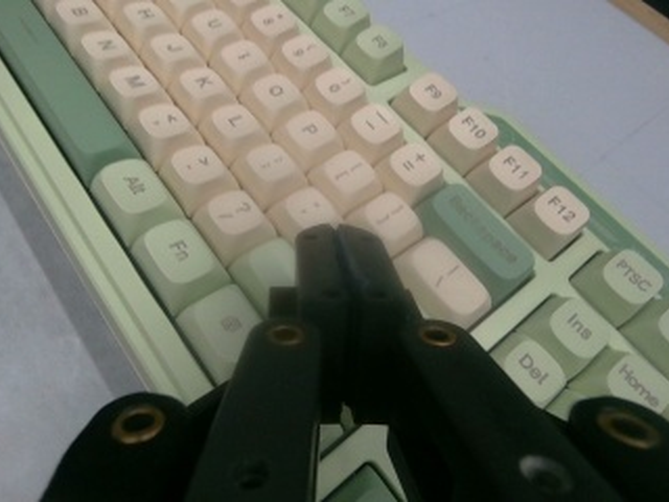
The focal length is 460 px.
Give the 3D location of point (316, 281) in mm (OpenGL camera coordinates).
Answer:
(-3, -6, -84)

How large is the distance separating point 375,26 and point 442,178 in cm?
6.8

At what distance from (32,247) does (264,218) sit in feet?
0.239

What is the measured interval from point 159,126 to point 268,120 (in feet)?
0.112

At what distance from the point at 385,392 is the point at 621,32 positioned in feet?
1.104

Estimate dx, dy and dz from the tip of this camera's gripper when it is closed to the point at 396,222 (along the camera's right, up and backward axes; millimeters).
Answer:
(18, 15, -21)

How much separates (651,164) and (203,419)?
0.859 ft

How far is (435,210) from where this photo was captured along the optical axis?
137mm

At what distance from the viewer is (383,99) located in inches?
6.47

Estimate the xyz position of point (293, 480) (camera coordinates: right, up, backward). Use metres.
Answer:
(-0.004, -0.024, -0.048)

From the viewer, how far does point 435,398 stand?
61 mm

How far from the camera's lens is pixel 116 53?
0.140 m

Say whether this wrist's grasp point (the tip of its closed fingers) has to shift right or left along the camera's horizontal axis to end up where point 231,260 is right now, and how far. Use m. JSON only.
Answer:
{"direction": "left", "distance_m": 0.027}

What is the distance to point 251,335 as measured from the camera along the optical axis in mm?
72

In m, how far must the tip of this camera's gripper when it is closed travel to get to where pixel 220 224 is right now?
0.033

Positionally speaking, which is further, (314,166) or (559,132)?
(559,132)

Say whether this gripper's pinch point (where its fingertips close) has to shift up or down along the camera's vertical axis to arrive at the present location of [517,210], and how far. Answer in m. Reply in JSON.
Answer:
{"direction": "up", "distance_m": 0.019}

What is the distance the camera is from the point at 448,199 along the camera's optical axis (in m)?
0.139

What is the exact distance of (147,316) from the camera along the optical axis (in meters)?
0.109

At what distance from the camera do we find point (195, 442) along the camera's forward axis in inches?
2.33

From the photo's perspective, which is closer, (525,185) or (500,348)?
(500,348)

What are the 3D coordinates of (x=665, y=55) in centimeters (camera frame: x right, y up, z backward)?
(21.2, 12.6, -31.0)

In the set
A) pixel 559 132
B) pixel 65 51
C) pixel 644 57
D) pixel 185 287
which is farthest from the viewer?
pixel 644 57

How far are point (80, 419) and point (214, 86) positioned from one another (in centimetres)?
10.5

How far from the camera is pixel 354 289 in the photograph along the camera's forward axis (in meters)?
0.083

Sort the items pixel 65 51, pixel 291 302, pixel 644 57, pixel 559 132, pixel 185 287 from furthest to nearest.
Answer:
pixel 644 57
pixel 559 132
pixel 65 51
pixel 185 287
pixel 291 302
